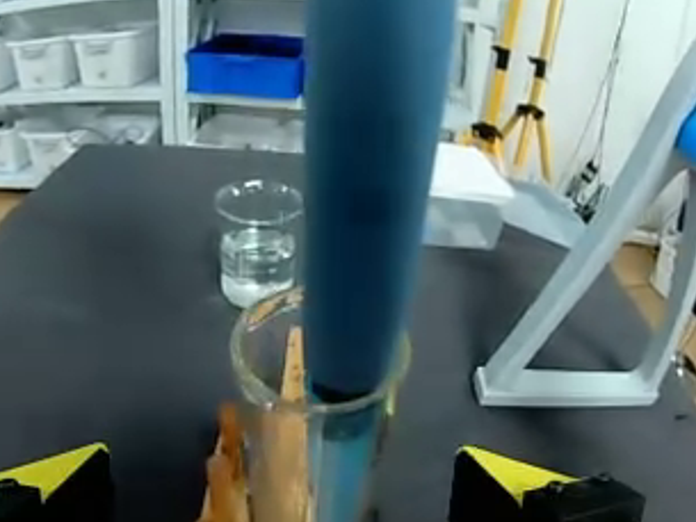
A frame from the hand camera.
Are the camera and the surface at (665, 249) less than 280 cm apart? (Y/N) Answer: Y
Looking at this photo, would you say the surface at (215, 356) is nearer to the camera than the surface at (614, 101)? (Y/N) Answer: Y
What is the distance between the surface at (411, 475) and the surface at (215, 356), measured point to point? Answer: The estimated distance from the surface at (215, 356) to the surface at (411, 475) is 15.6 cm.
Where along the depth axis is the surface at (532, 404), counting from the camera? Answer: Along the camera's viewing axis, the surface at (532, 404) is 31.8 cm out.
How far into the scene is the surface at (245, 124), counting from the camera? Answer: The camera sees the surface at (245, 124) at a depth of 200.6 cm.
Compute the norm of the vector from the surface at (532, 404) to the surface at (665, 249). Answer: The direct distance between the surface at (532, 404) and the surface at (665, 249) works out to 206.3 cm.
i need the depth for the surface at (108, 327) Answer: The distance from the camera to the surface at (108, 327) comes out to 32.9 cm.
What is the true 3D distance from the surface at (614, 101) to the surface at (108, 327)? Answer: distance from the surface at (614, 101) to the surface at (108, 327) is roughly 261.8 cm
